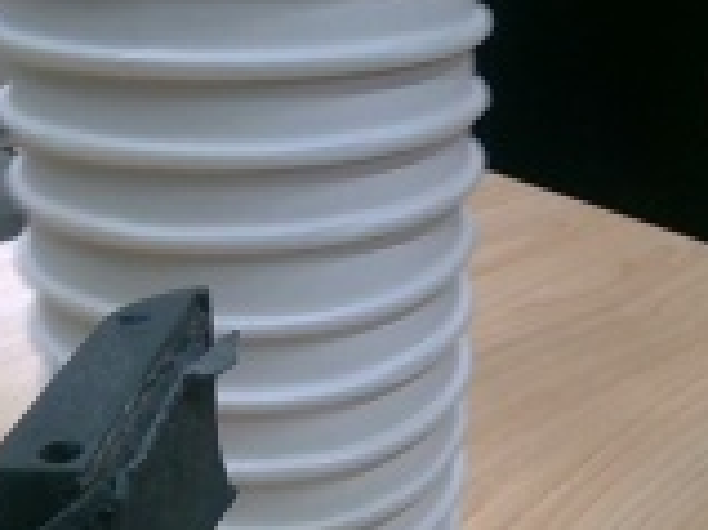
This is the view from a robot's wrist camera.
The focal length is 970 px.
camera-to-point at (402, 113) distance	15.5 cm.
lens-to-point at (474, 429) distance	38.0 cm.
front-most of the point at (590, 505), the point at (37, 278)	The point at (37, 278).
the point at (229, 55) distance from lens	14.1 cm.
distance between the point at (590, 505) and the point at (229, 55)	25.1 cm.
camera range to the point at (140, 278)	15.7 cm.
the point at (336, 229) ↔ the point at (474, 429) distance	24.3 cm.
